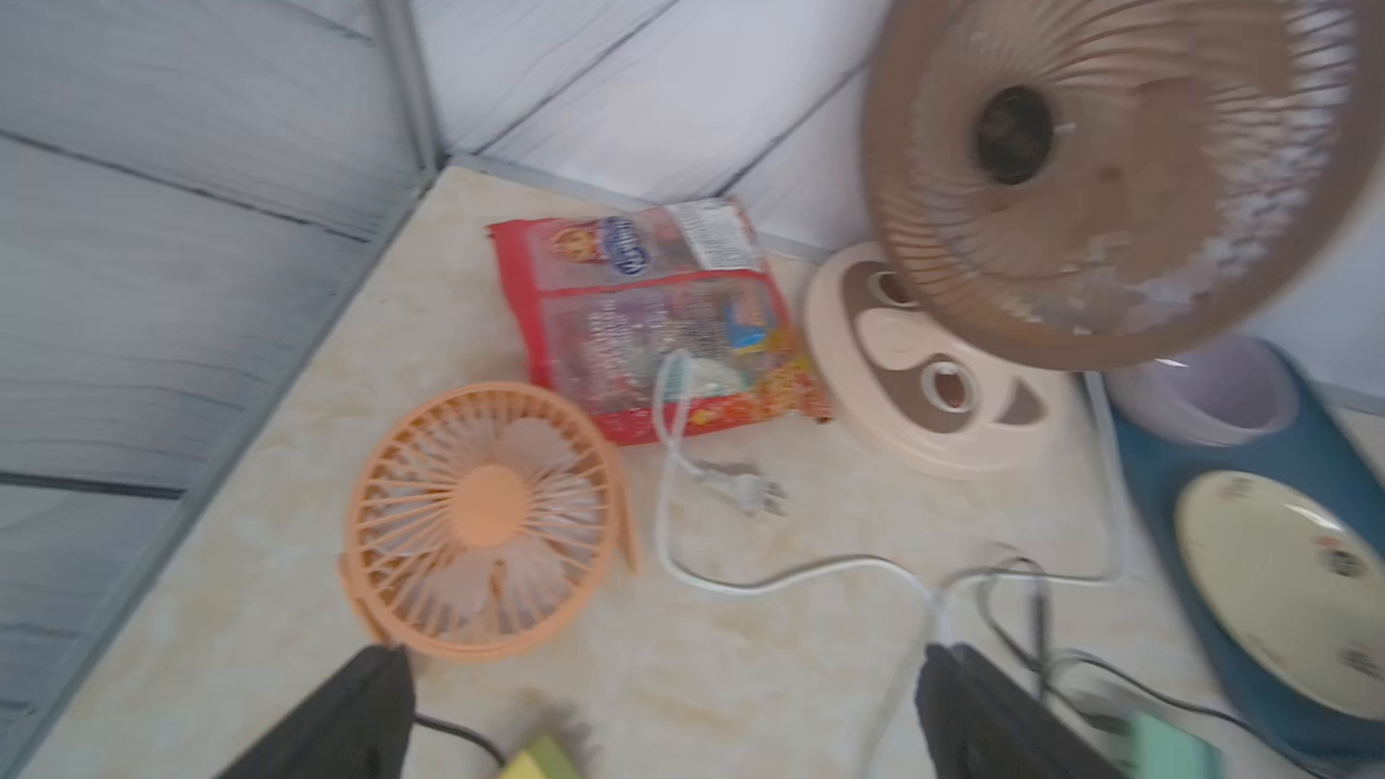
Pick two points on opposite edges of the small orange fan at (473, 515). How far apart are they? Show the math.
True size ~ 12.4 cm
Edge pixels: (399, 422), (562, 627)
Size in the image = sqrt((562 - 399)**2 + (627 - 422)**2) = 262 px
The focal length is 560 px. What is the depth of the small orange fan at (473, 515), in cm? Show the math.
Distance from the camera = focal length * true size / size in the image = 560 * 12.4 / 262 = 26.5 cm
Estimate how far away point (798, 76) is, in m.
0.44
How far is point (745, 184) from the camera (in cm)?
52.2
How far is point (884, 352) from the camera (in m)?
0.41
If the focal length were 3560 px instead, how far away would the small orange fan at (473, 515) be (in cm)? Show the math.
Distance from the camera = focal length * true size / size in the image = 3560 * 12.4 / 262 = 168.5 cm
